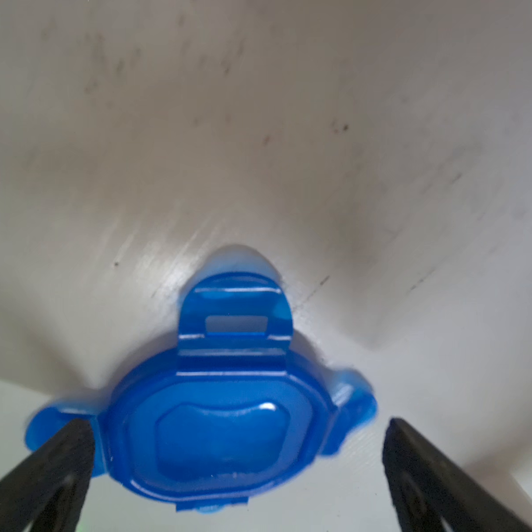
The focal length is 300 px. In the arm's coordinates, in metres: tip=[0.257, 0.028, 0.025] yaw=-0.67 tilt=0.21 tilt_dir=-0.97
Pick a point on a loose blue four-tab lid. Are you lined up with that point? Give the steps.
Loose blue four-tab lid: at (219, 438)
Spot straight below the gripper: (234, 414)
Gap right in the picture ≈ -0.006 m
Gap up in the picture ≈ -0.011 m
Picture right, in the arm's axes = (cos(yaw), sin(yaw)) = (cos(-0.67), sin(-0.67)) = (0.784, -0.621)
Picture up, in the arm's axes = (-sin(yaw), cos(yaw)) = (0.621, 0.784)
Move = gap right × picture right + gap up × picture up = -0.006 × (0.784, -0.621) + (-0.011) × (0.621, 0.784) = (-0.012, -0.005) m
New position = tip + move = (0.257, 0.028) + (-0.012, -0.005) = (0.245, 0.023) m
Length of the move = √((-0.012)² + (-0.005)²) = 0.013 m
Lined up (within 0.02 m)? 0.013 < 0.02, so yes
